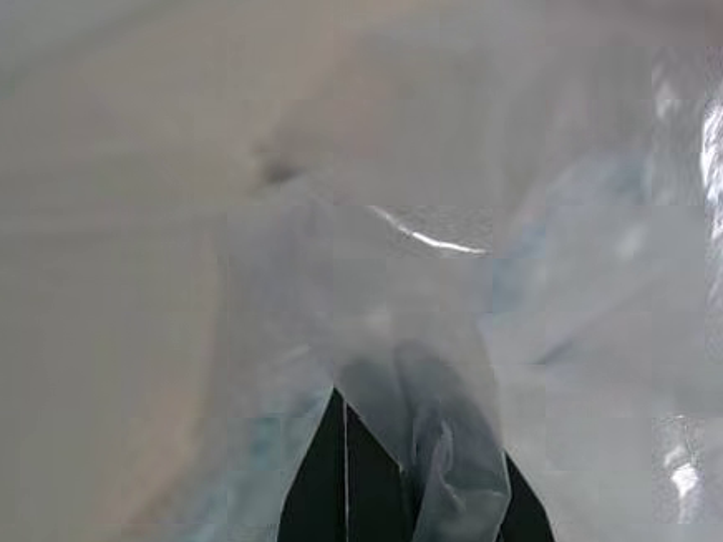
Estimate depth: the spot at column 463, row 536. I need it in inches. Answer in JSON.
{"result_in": 2.9}
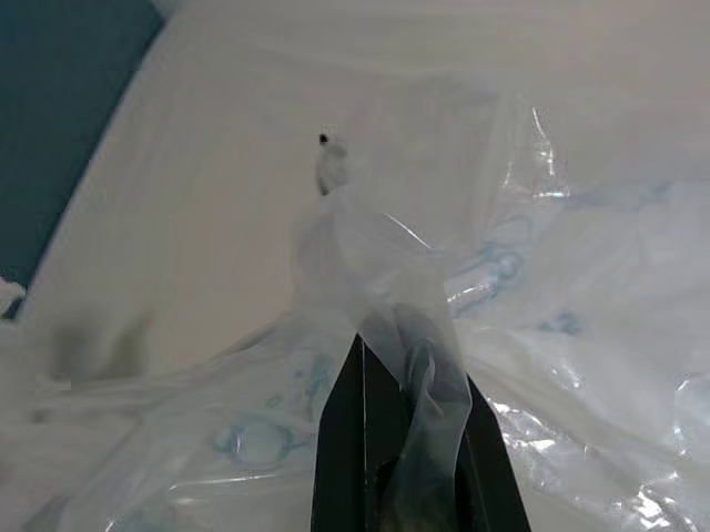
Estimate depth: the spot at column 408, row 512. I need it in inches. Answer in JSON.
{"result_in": 2.5}
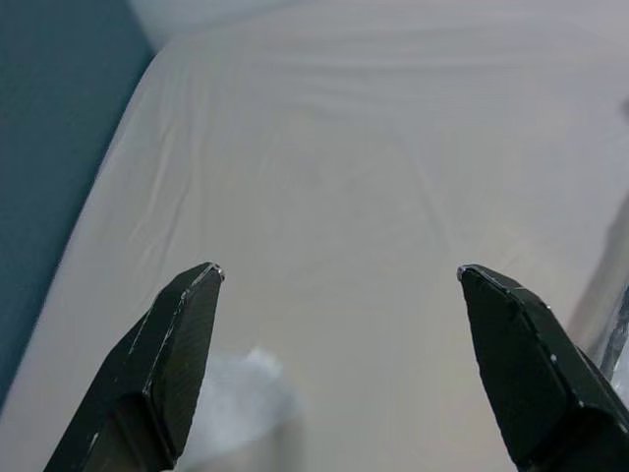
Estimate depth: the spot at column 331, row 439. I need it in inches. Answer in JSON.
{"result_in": 9.8}
